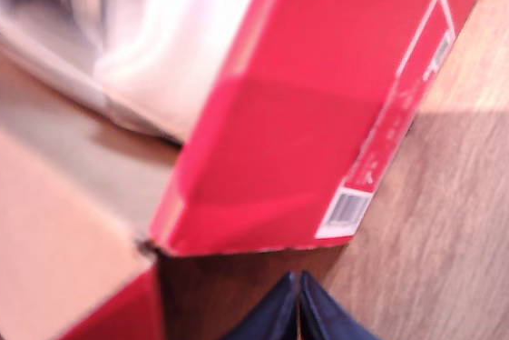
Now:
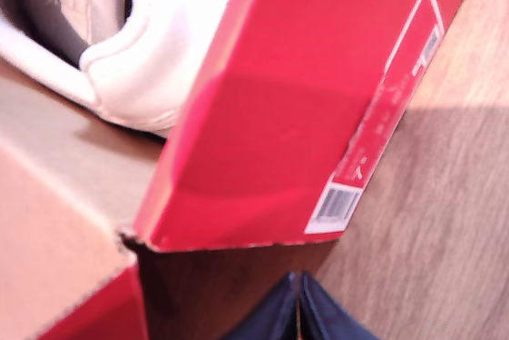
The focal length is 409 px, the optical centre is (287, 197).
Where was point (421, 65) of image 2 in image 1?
[432, 71]
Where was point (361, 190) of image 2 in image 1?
[371, 195]
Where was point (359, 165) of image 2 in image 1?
[370, 170]
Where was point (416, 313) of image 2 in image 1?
[425, 318]
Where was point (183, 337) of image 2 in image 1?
out of view
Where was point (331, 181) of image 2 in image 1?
[342, 186]
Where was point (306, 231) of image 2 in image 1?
[316, 236]
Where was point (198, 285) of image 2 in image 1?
[206, 288]
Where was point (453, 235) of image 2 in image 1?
[463, 241]
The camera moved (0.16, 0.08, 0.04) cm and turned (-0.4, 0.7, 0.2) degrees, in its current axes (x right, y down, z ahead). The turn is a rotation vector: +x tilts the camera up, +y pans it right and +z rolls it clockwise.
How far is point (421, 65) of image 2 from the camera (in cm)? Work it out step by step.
Same point in image 1: (432, 71)
Lens distortion: small
Without the rotation = (432, 71) rotated by (0.4, -0.7, -0.2) degrees = (426, 68)
Parallax in x = 426 - 421 = 5 px, too small to triangulate
Estimated depth ≈ 14.5 cm
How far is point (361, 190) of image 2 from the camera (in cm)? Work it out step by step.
Same point in image 1: (371, 195)
Lens distortion: small
Without the rotation = (371, 195) rotated by (0.4, -0.7, -0.2) degrees = (366, 192)
Parallax in x = 366 - 361 = 5 px, too small to triangulate
Estimated depth ≈ 15.9 cm
